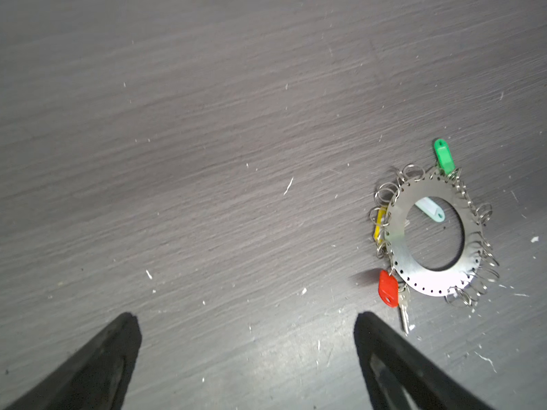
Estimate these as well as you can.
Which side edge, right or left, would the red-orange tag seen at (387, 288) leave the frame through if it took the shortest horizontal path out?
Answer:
right
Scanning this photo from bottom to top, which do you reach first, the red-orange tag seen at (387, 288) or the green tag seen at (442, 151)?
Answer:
the red-orange tag
